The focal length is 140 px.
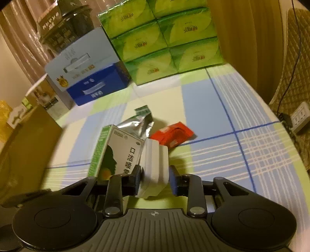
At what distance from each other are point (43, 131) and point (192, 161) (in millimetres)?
433

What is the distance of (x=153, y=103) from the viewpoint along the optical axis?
331 mm

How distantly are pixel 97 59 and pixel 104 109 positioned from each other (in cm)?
15.8

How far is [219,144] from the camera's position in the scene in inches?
7.95

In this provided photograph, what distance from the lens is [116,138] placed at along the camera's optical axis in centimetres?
17.1

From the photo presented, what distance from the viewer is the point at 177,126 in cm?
23.6

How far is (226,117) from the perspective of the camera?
228 mm

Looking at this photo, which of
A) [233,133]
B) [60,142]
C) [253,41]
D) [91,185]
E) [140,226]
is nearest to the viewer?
[140,226]

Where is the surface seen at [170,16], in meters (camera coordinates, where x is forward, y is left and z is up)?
(0.257, -0.039, 0.279)

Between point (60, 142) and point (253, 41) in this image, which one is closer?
point (60, 142)

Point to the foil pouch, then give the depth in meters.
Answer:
[137, 126], 0.230 meters

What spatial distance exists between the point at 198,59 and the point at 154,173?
13.11 inches

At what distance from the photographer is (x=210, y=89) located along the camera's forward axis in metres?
0.291

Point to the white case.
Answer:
(155, 161)

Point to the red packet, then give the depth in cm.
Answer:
(172, 133), 22.1 cm

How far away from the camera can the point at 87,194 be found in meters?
0.068

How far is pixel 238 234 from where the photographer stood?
0.039 m

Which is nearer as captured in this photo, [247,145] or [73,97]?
[247,145]

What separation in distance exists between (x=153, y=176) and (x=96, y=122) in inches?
12.05

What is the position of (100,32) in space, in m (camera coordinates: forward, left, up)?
(0.302, 0.146, 0.277)

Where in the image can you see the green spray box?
(116,155)
